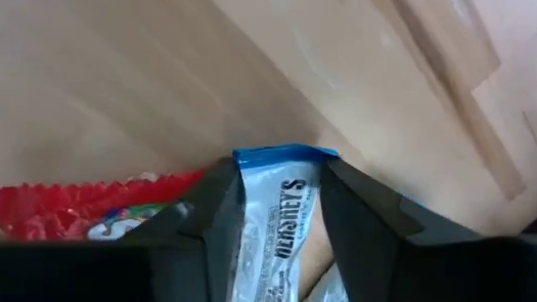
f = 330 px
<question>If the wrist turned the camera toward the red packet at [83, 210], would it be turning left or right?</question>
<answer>left</answer>
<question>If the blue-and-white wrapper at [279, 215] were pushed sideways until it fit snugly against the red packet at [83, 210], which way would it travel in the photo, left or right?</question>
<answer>left</answer>
